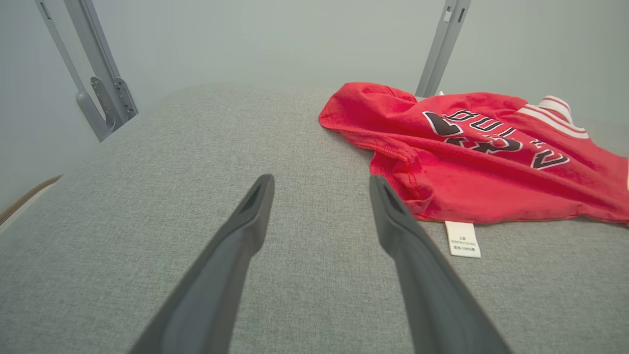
* **camera range to the point at (x=176, y=166):** 10.4 in
* **camera range to the point at (x=546, y=196):** 9.6 in
* **dist the point at (x=176, y=166) to the point at (x=295, y=18):** 23.1 in
